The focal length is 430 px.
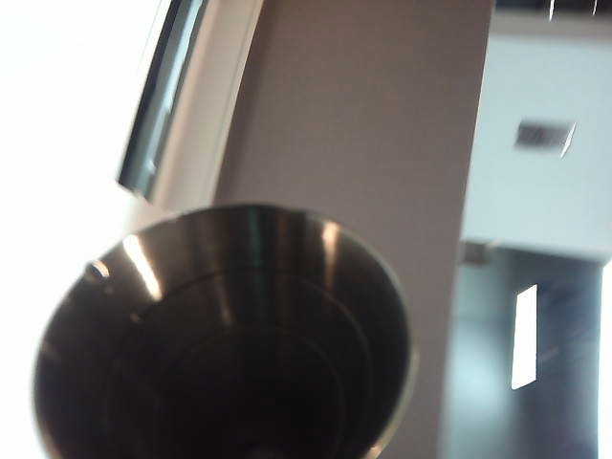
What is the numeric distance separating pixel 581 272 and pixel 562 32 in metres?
1.624

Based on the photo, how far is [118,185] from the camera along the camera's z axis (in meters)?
0.438

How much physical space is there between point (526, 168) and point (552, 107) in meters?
0.307

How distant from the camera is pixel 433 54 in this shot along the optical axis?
0.523 metres

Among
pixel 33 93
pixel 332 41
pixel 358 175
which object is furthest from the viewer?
pixel 332 41

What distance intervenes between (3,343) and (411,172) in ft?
1.361

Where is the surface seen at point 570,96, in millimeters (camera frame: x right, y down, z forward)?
(1223, -624, 2064)

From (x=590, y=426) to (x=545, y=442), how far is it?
295 mm

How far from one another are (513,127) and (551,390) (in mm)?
1828

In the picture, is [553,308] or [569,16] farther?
[553,308]

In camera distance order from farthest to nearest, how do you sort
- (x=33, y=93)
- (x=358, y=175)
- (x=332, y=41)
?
1. (x=332, y=41)
2. (x=358, y=175)
3. (x=33, y=93)

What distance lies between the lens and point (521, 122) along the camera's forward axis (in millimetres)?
2123

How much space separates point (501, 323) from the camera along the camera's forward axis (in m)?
2.976

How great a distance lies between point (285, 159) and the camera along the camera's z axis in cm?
52.9

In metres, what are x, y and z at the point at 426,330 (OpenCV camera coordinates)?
(0.120, 0.107, 0.456)

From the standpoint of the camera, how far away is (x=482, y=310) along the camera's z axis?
2.997m

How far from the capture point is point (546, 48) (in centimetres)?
208.9

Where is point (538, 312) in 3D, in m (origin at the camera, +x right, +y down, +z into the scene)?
(1.541, 0.570, 2.964)

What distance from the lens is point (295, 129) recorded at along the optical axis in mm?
534

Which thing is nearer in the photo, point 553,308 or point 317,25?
point 317,25

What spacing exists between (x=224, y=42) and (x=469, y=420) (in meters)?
3.033

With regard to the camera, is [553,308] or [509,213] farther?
[553,308]

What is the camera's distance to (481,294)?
118.51 inches
